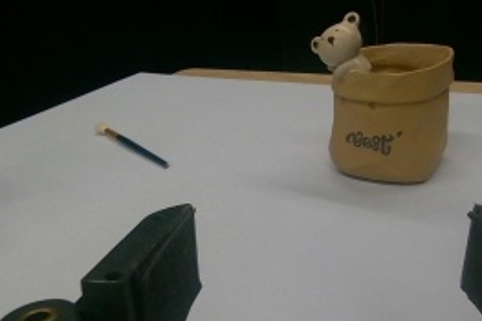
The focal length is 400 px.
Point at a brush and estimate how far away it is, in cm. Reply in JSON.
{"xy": [132, 143], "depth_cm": 40.2}
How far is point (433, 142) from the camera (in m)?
0.259
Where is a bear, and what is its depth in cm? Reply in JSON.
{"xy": [341, 44], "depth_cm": 24.0}
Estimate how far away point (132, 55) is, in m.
1.196
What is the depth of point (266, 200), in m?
0.283
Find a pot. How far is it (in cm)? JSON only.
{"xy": [389, 112], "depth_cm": 24.4}
